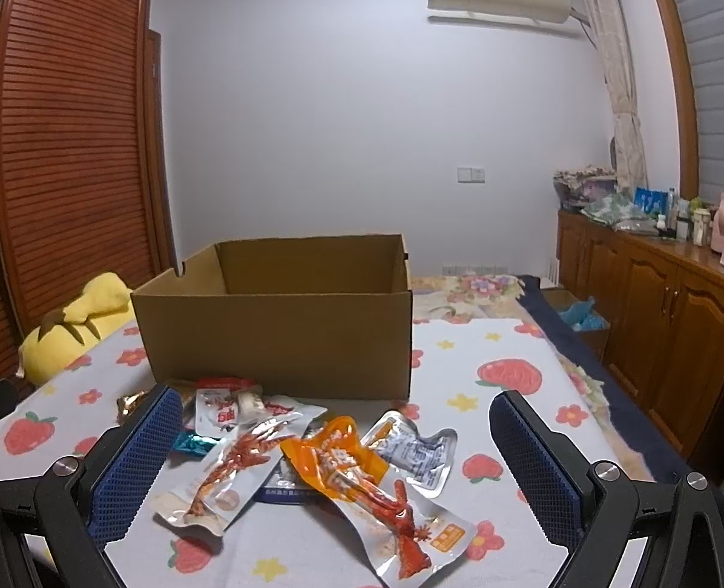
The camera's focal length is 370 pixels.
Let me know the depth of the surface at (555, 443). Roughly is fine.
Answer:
roughly 0.08 metres
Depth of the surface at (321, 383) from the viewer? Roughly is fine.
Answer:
roughly 0.38 metres
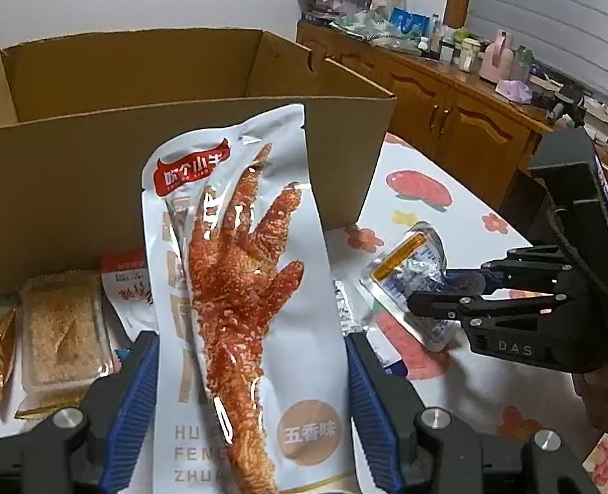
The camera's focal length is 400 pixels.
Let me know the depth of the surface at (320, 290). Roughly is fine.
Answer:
roughly 0.12 metres
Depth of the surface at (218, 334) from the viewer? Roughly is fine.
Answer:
roughly 0.12 metres
